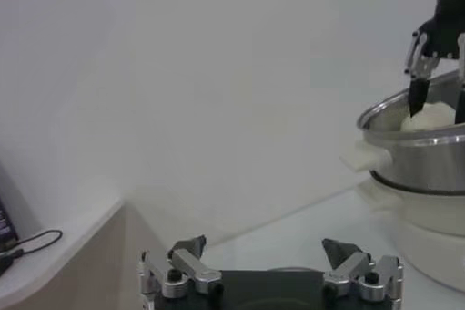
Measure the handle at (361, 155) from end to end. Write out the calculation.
Actual size ≈ 6.1 cm
Opposite edges: (340, 158), (388, 152)
Size in pixels = √((388 − 340)² + (158 − 152)²) = 48 px
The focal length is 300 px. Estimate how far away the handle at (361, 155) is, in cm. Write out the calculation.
Depth = focal length × actual size ÷ size in pixels = 300 × 6.1 ÷ 48 = 38.1 cm
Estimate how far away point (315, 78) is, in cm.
67.0
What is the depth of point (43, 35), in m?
0.623
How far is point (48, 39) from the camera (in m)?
0.626
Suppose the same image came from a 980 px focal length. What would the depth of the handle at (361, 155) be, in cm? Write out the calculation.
Depth = focal length × actual size ÷ size in pixels = 980 × 6.1 ÷ 48 = 124.5 cm
